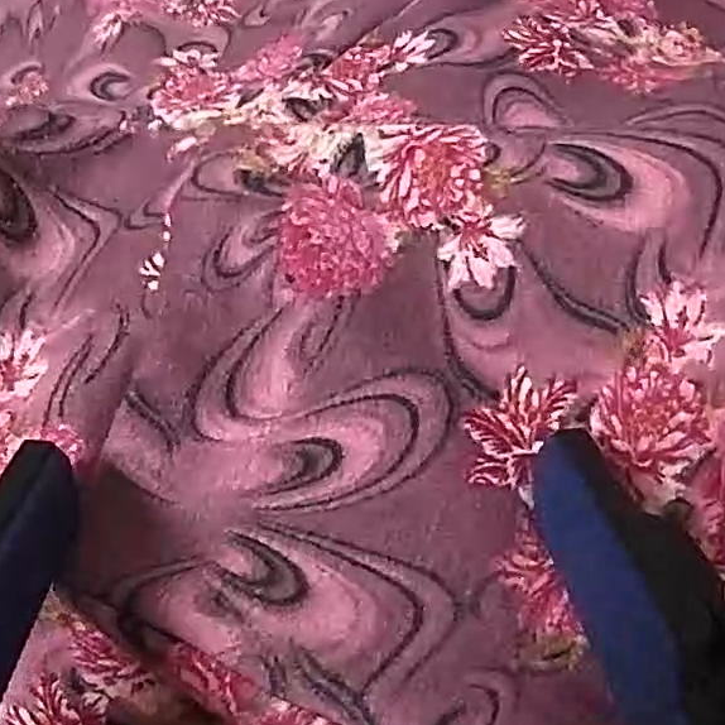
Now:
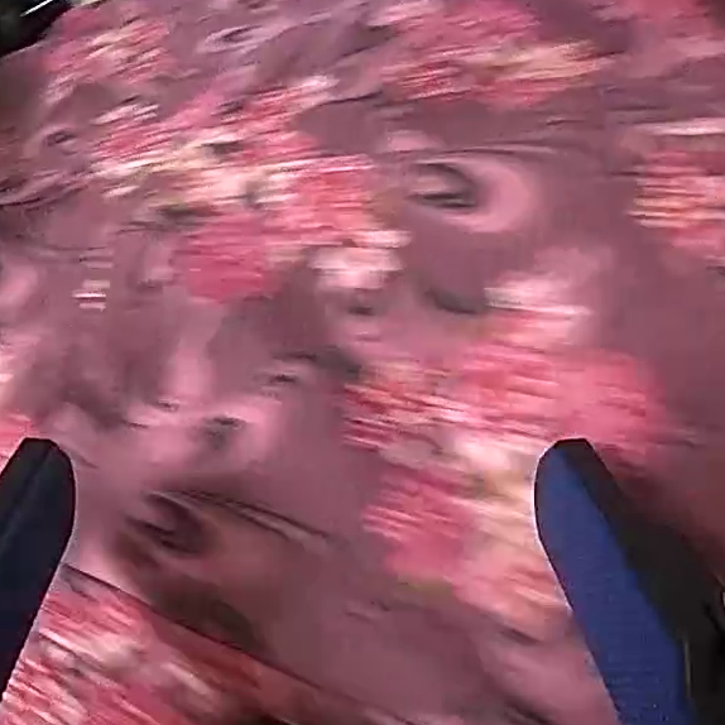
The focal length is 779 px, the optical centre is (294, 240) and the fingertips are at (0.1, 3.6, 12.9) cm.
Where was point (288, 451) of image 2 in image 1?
[392, 481]
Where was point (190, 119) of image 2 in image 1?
[261, 71]
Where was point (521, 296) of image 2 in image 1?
[661, 309]
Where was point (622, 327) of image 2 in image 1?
out of view
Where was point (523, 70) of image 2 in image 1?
[641, 53]
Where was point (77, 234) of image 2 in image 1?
[129, 193]
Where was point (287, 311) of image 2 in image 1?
[390, 306]
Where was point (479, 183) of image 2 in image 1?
[616, 173]
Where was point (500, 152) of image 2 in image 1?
[634, 139]
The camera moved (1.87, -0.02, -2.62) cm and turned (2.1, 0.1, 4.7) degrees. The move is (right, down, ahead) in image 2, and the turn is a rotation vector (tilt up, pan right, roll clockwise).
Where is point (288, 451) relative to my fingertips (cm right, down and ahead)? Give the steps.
Match in image 1: (392, 481)
Lens distortion: small
Without the rotation = (392, 481) rotated by (-2.1, -0.1, -4.7) degrees = (413, 504)
Shift in x = 413 − 288 = 125 px
Pixels from centre = 413 − 294 = 119 px
Depth = (focal length × move right − pixels from centre × move ahead) / shift = (779 × 1.87 − 119 × (-2.62)) / 125 = (1456.73 − (-311.78)) / 125 = 1768.51 / 125 = 14.1 cm
Right of the camera = (x − centre x) × depth / focal length = (288 − 294) × 14.1 / 779 = -0.1 cm
Down from the camera = (y − centre y) × depth / focal length = (451 − 240) × 14.1 / 779 = 3.8 cm
From the fingertips = (right, down, depth) − fingertips = (-0.1, 3.8, 14.1) − (0.1, 3.6, 12.9) = (-0.2, 0.2, 1.2) cm
Between the fingers? maybe
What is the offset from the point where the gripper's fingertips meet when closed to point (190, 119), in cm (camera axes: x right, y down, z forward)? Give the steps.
Match in image 1: (261, 71)
Lens distortion: small
Without the rotation = (261, 71) rotated by (-2.1, -0.1, -4.7) degrees = (247, 104)
Shift in x = 247 − 190 = 57 px
Pixels from centre = 247 − 294 = -47 px
Depth = (focal length × move right − pixels from centre × move ahead) / shift = (779 × 1.87 − (-47) × (-2.62)) / 57 = (1456.73 − 123.14) / 57 = 1333.59 / 57 = 23.4 cm
Right of the camera = (x − centre x) × depth / focal length = (190 − 294) × 23.4 / 779 = -3.1 cm
Down from the camera = (y − centre y) × depth / focal length = (119 − 240) × 23.4 / 779 = -3.6 cm
From the fingertips = (right, down, depth) − fingertips = (-3.1, -3.6, 23.4) − (0.1, 3.6, 12.9) = (-3.2, -7.2, 10.5) cm
Between the fingers? no
